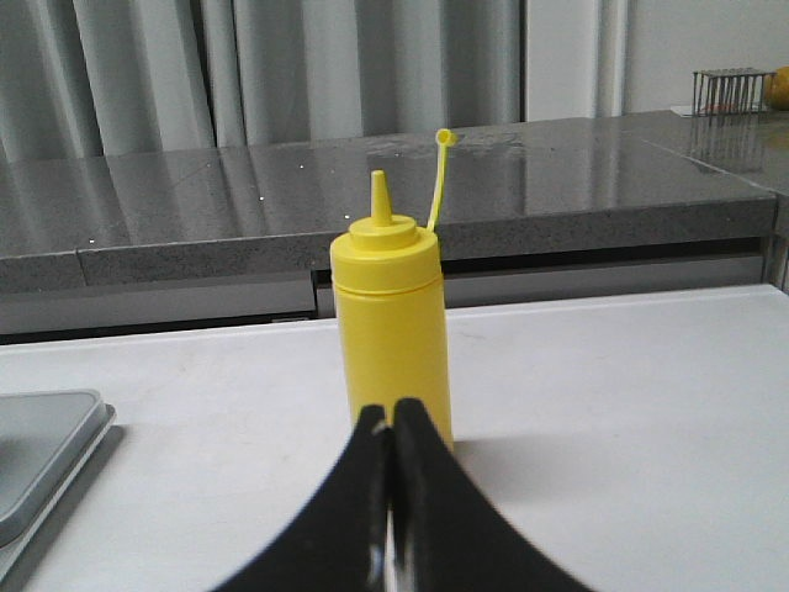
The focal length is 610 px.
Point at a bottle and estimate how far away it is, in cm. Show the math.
Location: (387, 280)
Edges: (337, 316), (444, 306)
Size in the image = √((444 − 337)² + (316 − 306)²) = 107 px
Actual size ≈ 5.9 cm
Distance from the camera = focal length × actual size ÷ size in the image = 610 × 5.9 ÷ 107 = 33.6 cm
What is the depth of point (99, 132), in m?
1.19
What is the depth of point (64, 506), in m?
0.40
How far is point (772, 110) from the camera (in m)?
1.03
